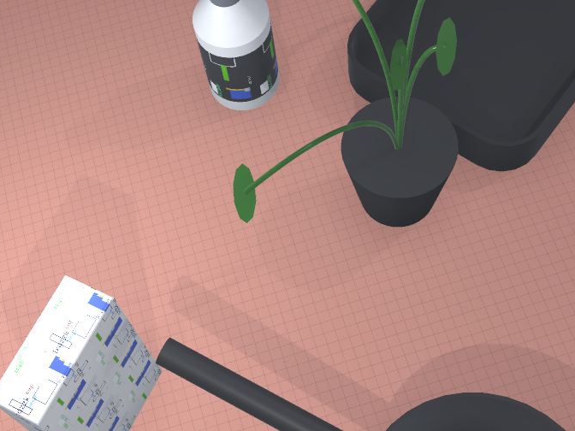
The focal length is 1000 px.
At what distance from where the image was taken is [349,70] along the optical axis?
0.94m

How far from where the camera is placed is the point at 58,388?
0.67 metres

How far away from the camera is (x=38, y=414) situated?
65.8 centimetres

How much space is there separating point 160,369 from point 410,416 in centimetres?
22.8

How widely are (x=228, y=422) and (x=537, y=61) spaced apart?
17.42 inches

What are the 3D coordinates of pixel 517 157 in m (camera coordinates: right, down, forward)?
(0.201, -0.051, 0.884)

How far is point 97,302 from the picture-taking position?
68.9cm

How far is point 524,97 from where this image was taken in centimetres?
93.2

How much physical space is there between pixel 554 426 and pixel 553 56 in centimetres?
38.8

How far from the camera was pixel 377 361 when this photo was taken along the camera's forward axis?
83.7 centimetres

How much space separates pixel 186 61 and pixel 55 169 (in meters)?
0.17

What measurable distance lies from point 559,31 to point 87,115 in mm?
459

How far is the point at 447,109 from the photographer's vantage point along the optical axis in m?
0.93

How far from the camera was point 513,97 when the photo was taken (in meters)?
0.93

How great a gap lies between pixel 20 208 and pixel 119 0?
0.809 ft

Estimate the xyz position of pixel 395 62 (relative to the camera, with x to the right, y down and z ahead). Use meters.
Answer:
(0.072, -0.101, 0.666)

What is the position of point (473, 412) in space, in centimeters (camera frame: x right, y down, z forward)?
(14.0, 14.8, 75.8)

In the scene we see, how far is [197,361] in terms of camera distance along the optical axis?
72.4 cm
